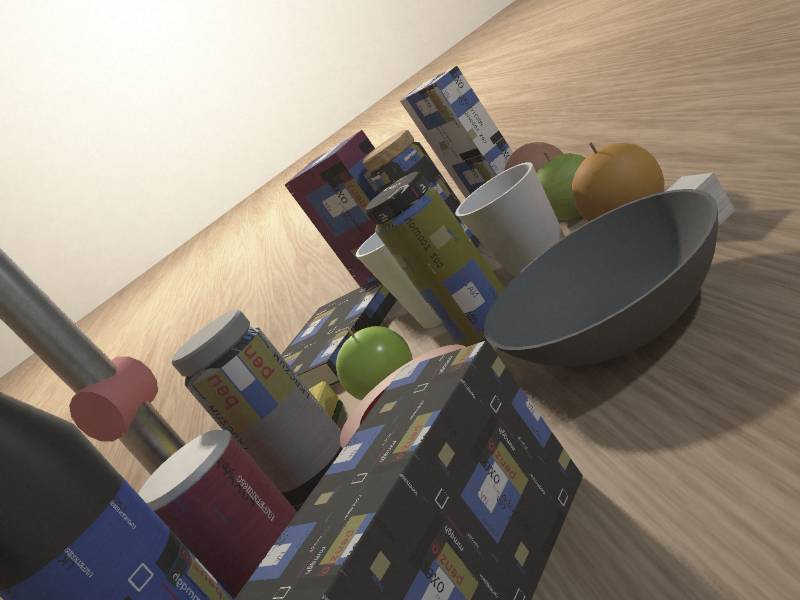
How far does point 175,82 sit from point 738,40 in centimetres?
315.8

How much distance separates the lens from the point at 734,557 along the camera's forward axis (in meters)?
0.35

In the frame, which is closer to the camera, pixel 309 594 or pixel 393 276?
pixel 309 594

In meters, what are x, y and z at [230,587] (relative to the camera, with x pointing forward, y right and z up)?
(0.519, -0.105, -0.177)

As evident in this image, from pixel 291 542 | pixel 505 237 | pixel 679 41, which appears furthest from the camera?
pixel 679 41

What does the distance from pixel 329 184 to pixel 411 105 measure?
13.0 cm

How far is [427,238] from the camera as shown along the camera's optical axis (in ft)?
2.18

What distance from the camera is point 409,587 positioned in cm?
34.9

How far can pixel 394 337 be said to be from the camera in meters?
0.71

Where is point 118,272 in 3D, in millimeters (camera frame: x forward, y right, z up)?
(3866, -1295, 127)

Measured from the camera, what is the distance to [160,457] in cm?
80.4

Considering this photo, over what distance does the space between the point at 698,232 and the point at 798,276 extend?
8.2 cm

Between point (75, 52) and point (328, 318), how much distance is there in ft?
10.44

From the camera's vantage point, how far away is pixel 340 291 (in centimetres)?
117.2

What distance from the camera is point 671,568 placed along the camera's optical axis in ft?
1.19

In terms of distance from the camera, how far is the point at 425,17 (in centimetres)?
389.1

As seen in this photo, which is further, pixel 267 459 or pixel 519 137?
pixel 519 137
